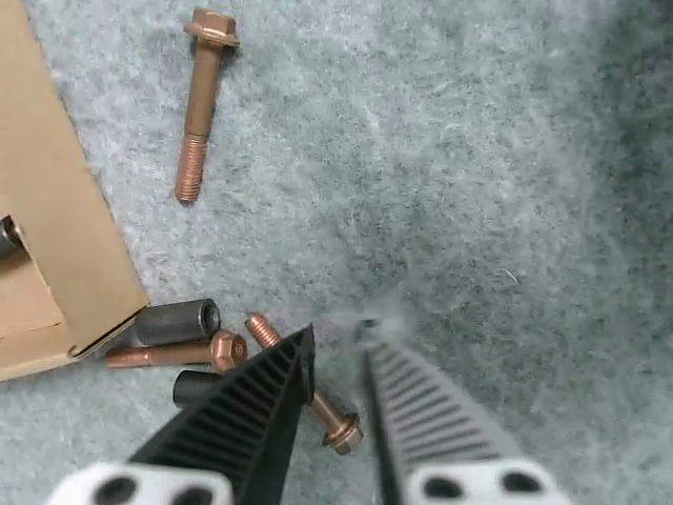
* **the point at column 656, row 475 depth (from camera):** 20.3 centimeters
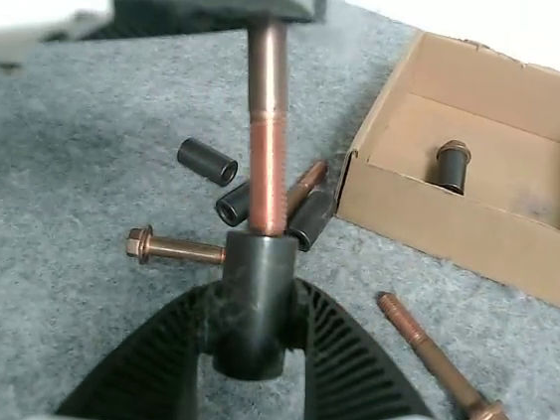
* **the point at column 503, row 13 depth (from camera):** 38.9 centimeters
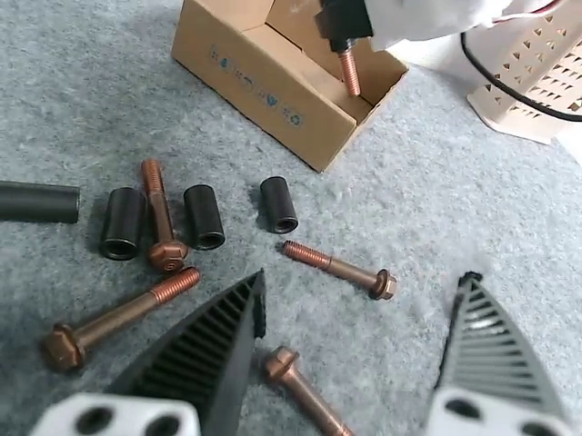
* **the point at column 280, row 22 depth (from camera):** 42.1 centimeters
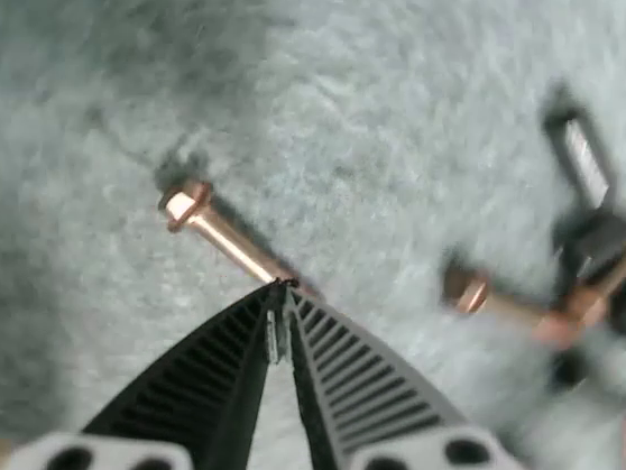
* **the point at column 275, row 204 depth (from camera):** 18.1 centimeters
